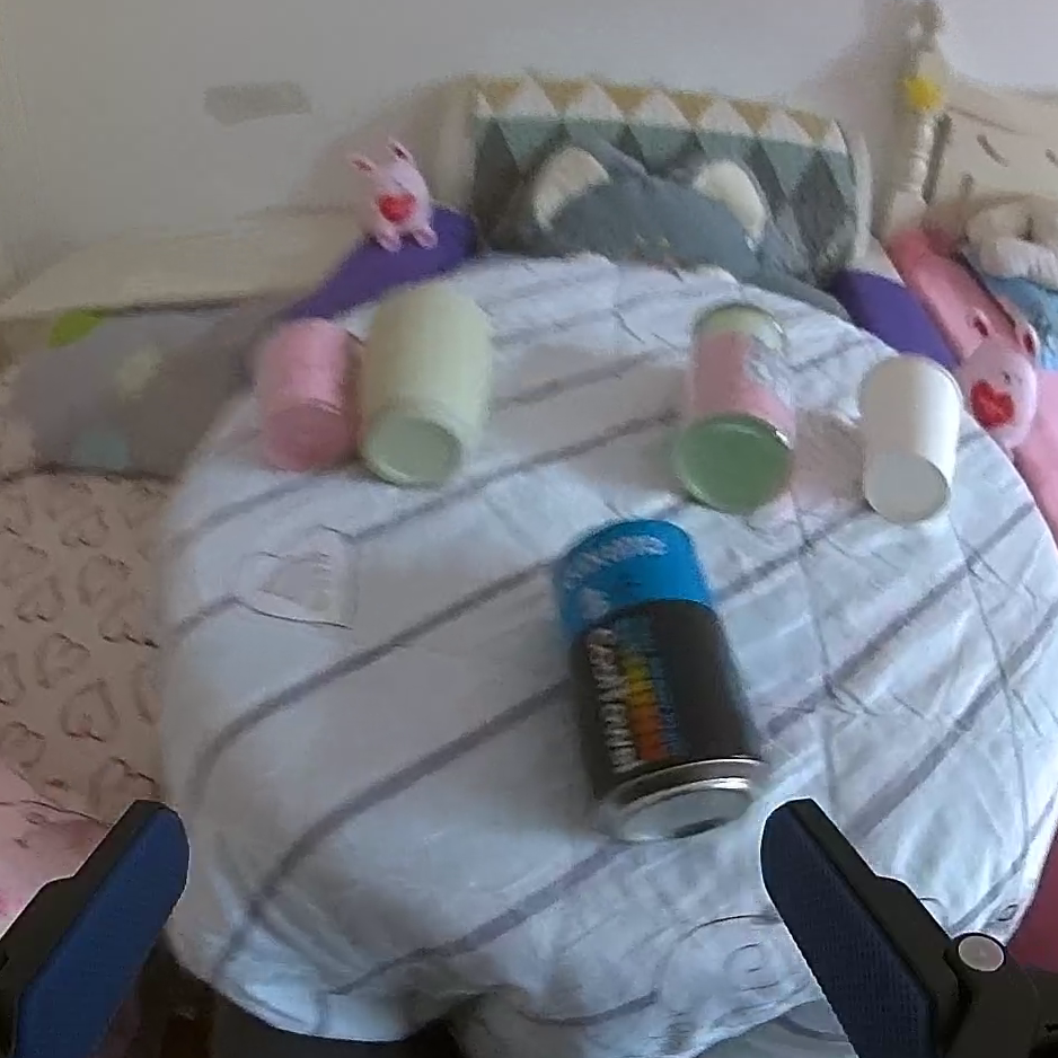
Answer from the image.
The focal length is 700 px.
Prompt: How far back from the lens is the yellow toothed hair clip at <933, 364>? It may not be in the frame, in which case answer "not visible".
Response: not visible

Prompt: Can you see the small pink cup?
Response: yep

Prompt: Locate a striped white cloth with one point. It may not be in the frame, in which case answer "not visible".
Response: <373, 722>

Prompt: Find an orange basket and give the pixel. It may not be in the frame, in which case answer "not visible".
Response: not visible

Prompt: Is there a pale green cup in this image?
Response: yep

